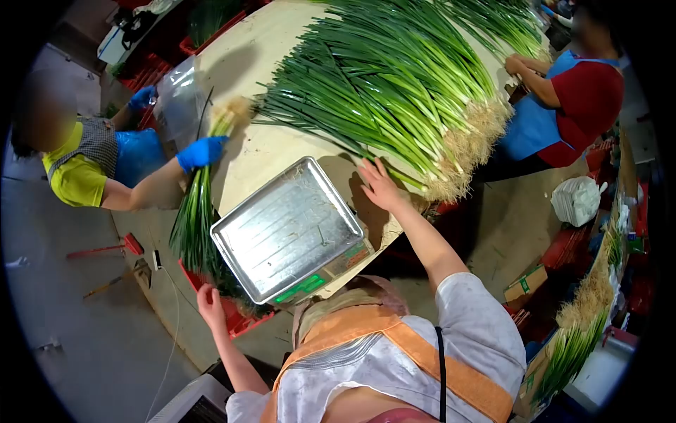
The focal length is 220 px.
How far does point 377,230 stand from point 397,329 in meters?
0.408

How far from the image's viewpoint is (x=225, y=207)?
656 mm

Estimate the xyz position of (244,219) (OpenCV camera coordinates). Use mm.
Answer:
(-223, 26, 520)

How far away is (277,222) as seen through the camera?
0.529 m

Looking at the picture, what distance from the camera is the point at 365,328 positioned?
26.6cm

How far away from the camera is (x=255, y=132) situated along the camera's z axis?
0.665 metres

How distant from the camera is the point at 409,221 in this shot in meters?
0.502

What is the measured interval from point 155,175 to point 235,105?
0.323m

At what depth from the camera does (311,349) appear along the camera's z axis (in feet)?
0.857

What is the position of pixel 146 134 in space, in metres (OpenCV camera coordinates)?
(-0.793, -0.322, 0.627)

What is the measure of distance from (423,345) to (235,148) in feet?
2.428

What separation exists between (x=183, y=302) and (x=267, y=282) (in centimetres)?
164.8

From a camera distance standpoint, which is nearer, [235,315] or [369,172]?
[369,172]

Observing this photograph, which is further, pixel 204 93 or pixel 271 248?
pixel 204 93

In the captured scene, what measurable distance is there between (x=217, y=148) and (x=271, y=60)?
0.421 m

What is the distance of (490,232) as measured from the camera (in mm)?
1353

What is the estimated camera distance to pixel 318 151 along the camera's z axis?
650 millimetres

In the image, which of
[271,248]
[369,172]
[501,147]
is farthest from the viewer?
[501,147]

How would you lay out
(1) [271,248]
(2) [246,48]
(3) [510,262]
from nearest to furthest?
(1) [271,248]
(2) [246,48]
(3) [510,262]

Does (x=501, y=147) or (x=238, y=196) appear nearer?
(x=238, y=196)

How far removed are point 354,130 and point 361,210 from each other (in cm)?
24.2

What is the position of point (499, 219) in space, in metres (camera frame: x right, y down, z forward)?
(1.326, 0.073, 1.352)

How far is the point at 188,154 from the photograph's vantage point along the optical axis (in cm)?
53.6
